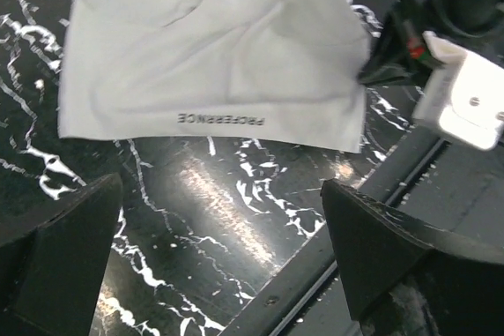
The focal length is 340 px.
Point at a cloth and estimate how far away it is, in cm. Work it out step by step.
Position in the image: (205, 37)
Endpoints: (67, 35), (367, 49)
Size in the image = √((367 − 67)² + (49 − 35)²) = 300 px
Real size ≈ 30.0 cm
Distance from the camera = focal length × real size / size in the image = 340 × 30.0 / 300 = 34.0 cm
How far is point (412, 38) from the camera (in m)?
0.245
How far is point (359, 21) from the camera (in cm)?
37.5
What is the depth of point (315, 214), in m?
0.324
